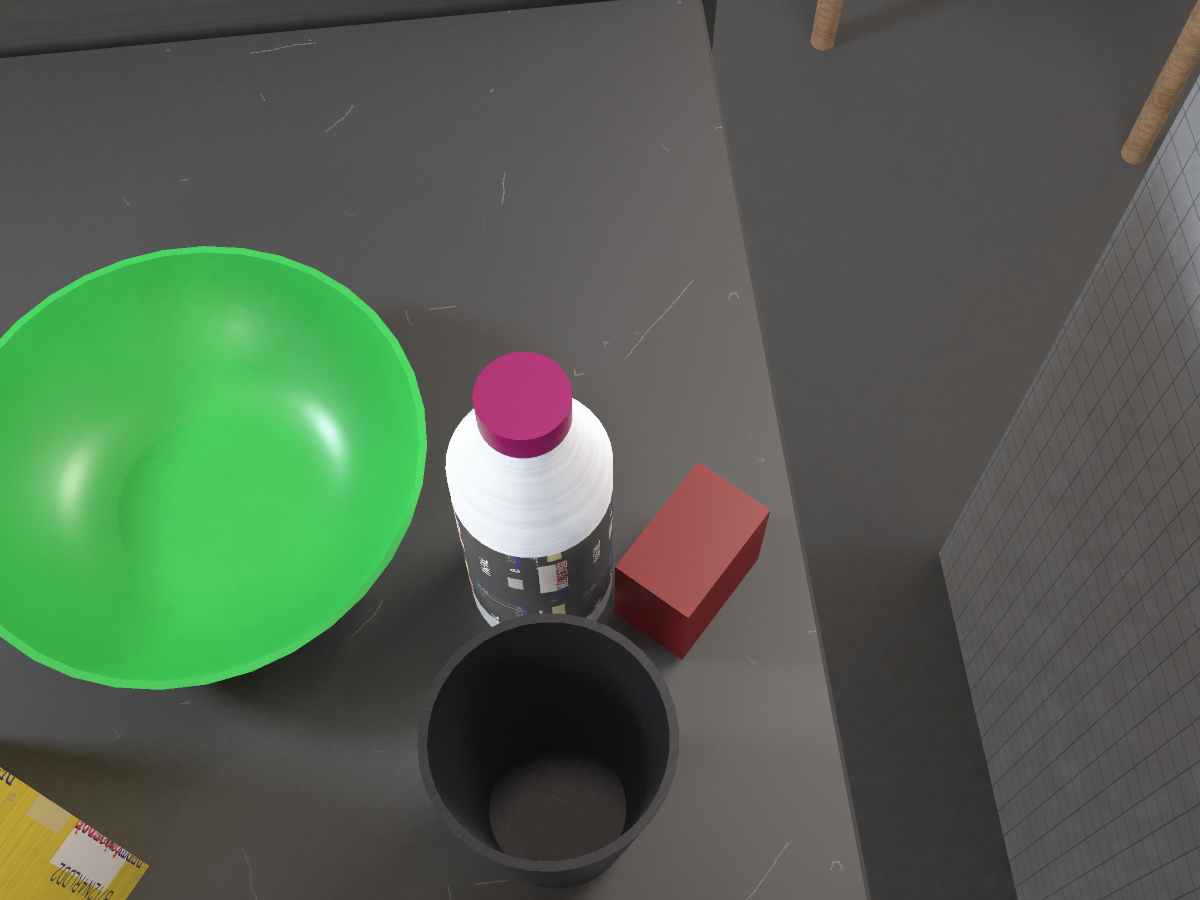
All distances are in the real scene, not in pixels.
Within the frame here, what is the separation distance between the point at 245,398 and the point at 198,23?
20.6 cm

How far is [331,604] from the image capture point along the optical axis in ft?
1.859

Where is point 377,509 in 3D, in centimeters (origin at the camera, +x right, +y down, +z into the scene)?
(-8.7, 2.3, 59.1)

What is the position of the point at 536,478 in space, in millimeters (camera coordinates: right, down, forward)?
(-20, 9, 474)

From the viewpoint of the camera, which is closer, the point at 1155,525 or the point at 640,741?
the point at 640,741

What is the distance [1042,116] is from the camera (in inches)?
68.91

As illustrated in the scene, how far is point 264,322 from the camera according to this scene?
623 mm

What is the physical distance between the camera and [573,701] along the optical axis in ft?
1.758

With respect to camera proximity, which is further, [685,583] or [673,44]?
[673,44]

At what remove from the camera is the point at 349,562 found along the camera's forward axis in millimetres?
585

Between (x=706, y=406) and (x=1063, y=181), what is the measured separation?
1.213 meters

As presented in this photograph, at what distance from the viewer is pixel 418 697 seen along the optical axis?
58.1cm

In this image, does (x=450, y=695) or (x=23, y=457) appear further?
(x=23, y=457)

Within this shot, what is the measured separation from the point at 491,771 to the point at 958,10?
1.492m

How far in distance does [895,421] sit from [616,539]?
1.023 metres

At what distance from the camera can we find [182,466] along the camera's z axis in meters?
0.618

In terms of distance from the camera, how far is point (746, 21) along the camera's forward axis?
181.1 cm
